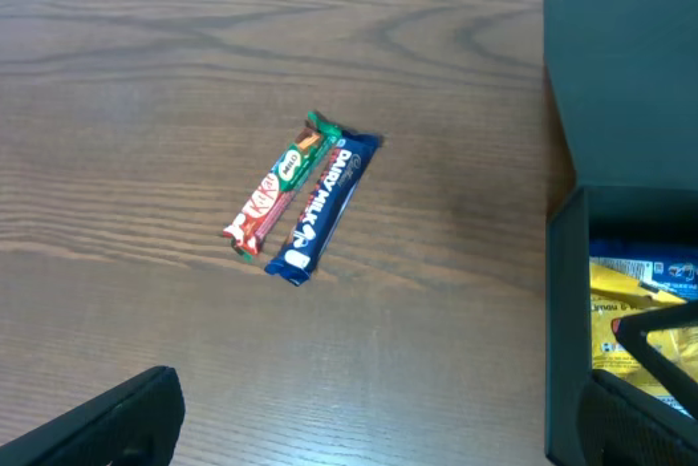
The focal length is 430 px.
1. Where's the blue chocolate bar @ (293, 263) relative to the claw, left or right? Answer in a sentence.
With the gripper as reference, the blue chocolate bar @ (293, 263) sits to the left.
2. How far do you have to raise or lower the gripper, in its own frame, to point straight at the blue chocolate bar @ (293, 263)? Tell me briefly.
Move the gripper 10.1 centimeters down.
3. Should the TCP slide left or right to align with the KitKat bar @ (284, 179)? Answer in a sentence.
Relative to the gripper, the KitKat bar @ (284, 179) is on the left.
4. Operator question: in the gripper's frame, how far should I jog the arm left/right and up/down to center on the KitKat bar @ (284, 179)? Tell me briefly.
Move 7.8 centimeters left and 4.7 centimeters down.
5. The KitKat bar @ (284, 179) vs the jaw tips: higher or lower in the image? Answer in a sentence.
The KitKat bar @ (284, 179) is higher in the image.
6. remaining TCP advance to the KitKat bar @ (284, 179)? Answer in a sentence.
The gripper's remaining advance to be level with the KitKat bar @ (284, 179) is 28.8 centimeters.
